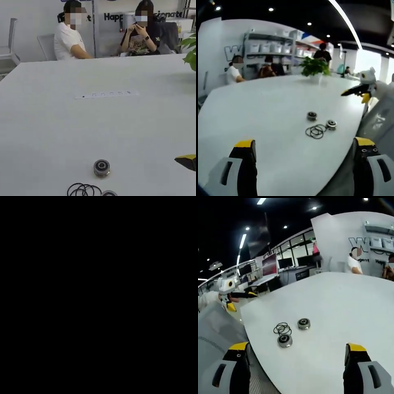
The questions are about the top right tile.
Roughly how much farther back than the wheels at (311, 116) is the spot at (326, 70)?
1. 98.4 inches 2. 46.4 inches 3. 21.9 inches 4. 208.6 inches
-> 3
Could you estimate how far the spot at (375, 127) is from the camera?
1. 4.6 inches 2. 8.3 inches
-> 2
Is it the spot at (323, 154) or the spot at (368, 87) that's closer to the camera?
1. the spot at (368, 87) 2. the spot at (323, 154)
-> 2
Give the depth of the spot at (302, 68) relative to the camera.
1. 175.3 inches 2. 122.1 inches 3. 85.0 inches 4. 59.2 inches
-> 4
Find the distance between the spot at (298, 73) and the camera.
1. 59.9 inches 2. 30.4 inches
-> 1
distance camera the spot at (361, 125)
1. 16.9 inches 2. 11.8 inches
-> 2
